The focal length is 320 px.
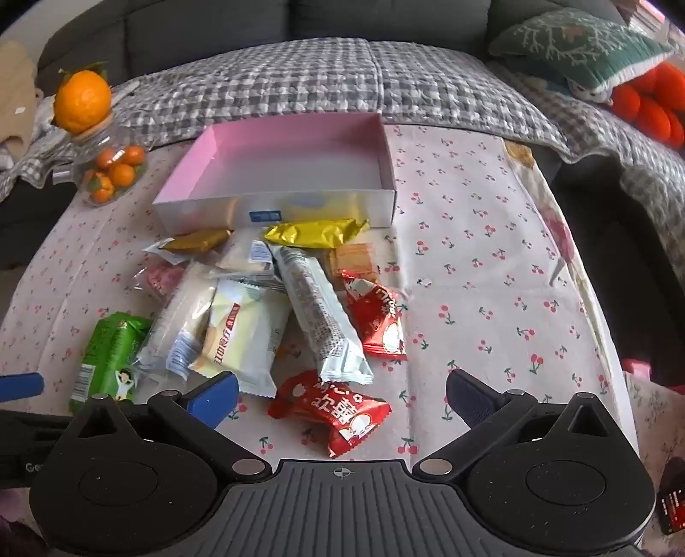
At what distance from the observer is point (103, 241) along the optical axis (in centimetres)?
33.4

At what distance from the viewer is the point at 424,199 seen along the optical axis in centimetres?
34.0

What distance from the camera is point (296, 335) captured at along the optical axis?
24.6 cm

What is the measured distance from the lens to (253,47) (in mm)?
664

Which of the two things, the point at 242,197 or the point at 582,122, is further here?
the point at 582,122

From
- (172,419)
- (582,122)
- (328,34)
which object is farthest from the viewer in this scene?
(328,34)

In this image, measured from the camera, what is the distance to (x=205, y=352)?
0.197 m

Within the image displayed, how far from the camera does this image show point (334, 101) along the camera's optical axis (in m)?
0.409

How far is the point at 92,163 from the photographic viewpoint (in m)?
0.343

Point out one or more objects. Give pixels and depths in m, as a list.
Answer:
- red packet (338, 411): 0.180 m

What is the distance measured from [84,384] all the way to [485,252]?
1.227 feet

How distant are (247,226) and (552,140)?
48.7cm

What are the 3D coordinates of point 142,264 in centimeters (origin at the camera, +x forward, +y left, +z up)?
(30.3, 22.2, 3.5)

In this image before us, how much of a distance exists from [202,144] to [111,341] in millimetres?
300

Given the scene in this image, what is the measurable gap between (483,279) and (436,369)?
10.3 centimetres

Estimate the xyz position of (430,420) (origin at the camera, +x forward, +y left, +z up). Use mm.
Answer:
(203, -60, -86)

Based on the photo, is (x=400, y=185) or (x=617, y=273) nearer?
(x=400, y=185)

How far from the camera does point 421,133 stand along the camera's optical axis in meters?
0.412
